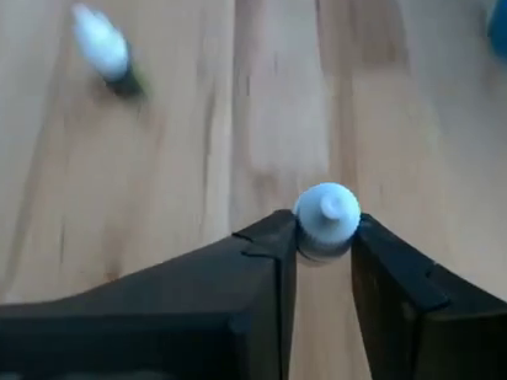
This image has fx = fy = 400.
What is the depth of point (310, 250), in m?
0.09
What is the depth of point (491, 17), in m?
0.19
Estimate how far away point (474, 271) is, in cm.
14.9
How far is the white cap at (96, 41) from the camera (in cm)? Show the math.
Actual size ≈ 1.8 cm
Edges: (82, 54), (114, 27)
Size in pixels = √((114 − 82)² + (54 − 27)²) = 42 px
Distance = focal length × actual size ÷ size in pixels = 400 × 1.8 ÷ 42 = 17.1 cm
